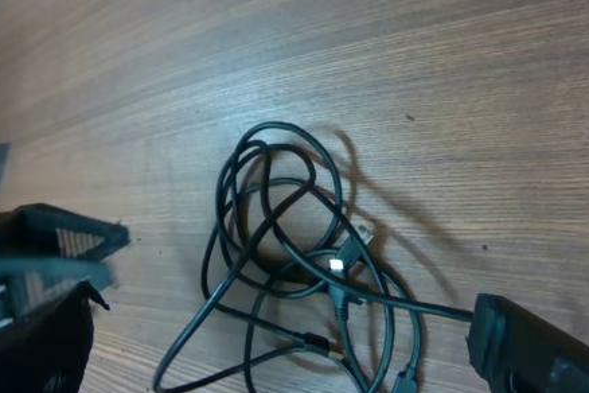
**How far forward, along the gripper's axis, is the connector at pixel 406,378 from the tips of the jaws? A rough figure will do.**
14 cm

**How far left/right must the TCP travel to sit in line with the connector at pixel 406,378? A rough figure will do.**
8 cm to the right

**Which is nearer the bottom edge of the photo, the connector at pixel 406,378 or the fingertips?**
the connector at pixel 406,378

